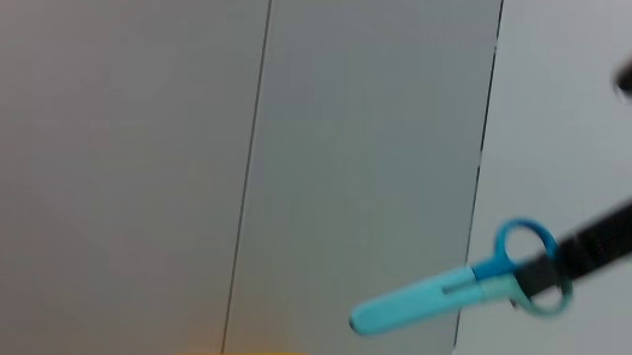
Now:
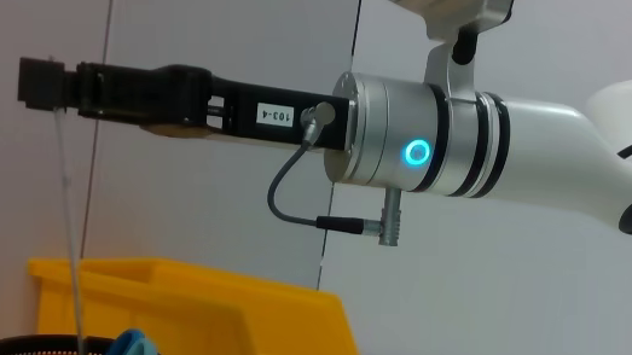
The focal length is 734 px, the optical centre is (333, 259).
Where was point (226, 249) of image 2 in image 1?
[359, 344]
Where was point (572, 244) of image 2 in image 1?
out of view
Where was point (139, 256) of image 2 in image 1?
[276, 352]
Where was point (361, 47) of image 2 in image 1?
[492, 141]
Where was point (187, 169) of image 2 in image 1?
[323, 266]
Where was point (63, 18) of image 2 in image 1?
[215, 129]
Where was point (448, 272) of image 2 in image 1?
out of view
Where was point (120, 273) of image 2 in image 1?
out of view
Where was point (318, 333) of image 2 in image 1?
out of view
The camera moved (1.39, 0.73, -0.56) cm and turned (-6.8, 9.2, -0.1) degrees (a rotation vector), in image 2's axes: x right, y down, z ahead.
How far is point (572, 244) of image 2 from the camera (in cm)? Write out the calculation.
Match in image 1: out of view, so can't triangulate
Depth ≈ 78.8 cm
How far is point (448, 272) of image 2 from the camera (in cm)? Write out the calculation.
Match in image 1: out of view, so can't triangulate
Depth ≈ 84.1 cm
